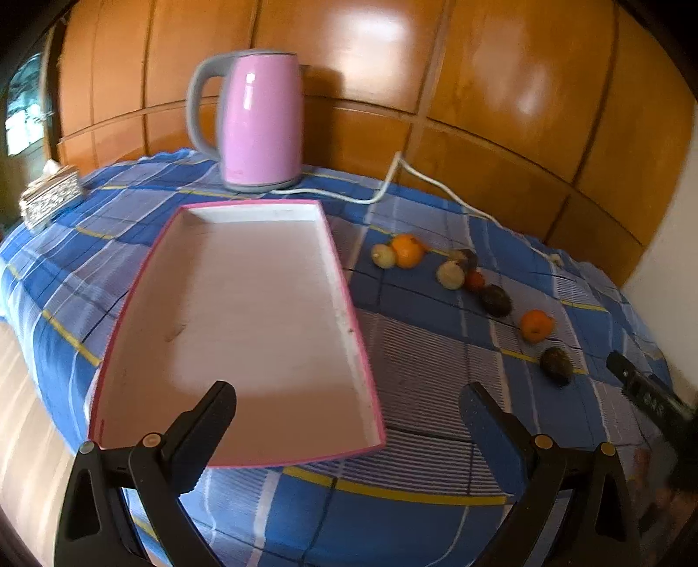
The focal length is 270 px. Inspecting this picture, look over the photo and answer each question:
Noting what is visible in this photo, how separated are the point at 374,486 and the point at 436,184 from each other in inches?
19.45

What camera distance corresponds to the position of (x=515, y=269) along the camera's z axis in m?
0.380

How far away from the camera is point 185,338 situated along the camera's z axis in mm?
188

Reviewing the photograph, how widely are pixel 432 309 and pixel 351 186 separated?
0.302 metres

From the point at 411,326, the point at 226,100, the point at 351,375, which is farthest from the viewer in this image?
the point at 226,100

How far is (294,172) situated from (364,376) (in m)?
0.374

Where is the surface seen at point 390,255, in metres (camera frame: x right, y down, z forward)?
(0.048, -0.053, 0.291)

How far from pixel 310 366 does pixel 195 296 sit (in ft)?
0.422

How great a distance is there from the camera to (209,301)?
0.219m

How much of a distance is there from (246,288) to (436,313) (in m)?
0.190

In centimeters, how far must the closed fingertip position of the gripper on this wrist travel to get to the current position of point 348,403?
5.8

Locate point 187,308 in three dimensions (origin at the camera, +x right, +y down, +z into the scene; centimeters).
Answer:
(-14.2, 0.4, 20.9)

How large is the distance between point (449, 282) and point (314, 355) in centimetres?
18.4

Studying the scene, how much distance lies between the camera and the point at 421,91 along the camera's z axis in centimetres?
38.5

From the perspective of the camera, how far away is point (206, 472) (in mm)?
131

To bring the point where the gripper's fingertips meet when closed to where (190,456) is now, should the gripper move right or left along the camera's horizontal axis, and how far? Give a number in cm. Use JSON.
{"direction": "left", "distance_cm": 4.9}

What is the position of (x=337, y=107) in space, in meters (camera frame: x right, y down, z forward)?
(-0.019, -0.401, 0.441)

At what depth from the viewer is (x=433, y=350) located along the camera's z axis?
9.11 inches

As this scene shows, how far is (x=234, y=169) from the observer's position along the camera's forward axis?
363mm

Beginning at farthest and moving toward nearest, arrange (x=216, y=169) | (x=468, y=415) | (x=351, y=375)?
(x=216, y=169) > (x=351, y=375) > (x=468, y=415)

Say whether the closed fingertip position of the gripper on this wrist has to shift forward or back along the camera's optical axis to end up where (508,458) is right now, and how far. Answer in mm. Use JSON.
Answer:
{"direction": "back", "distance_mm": 70}

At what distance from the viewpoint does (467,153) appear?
446 millimetres

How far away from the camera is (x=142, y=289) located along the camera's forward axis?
7.71 inches

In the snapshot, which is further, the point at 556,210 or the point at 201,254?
the point at 556,210

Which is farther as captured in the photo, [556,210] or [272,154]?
[556,210]

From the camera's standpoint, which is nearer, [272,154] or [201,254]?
[201,254]

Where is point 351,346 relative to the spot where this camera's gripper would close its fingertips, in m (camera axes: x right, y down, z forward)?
(0.003, -0.003, 0.064)
